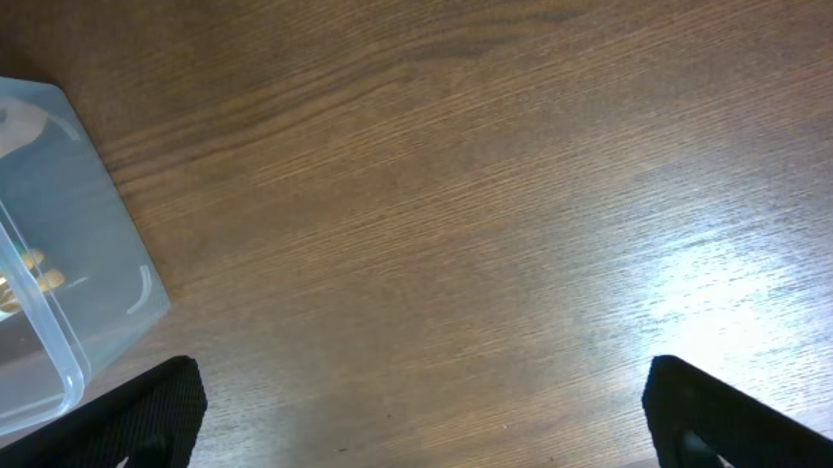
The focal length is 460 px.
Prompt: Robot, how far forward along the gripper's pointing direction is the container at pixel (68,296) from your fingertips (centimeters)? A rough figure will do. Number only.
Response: 12

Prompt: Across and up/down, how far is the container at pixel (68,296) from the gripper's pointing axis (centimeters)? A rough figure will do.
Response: left: 18 / down: 7

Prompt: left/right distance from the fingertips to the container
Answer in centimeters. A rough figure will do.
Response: left: 18

